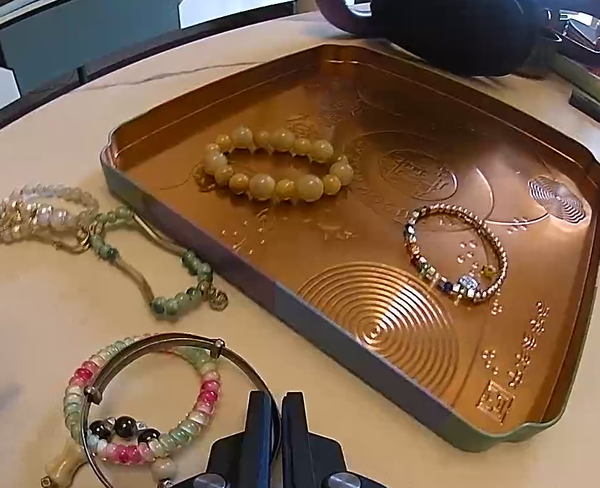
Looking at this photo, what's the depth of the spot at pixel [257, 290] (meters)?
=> Close to 0.151m.
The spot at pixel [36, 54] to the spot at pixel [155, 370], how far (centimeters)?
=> approx 111.5cm
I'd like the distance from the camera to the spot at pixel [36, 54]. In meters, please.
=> Maybe 0.835m.
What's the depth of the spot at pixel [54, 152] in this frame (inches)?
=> 9.0in or so.
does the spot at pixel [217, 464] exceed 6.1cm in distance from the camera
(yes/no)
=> Yes.
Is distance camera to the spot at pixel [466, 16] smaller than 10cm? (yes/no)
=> No.
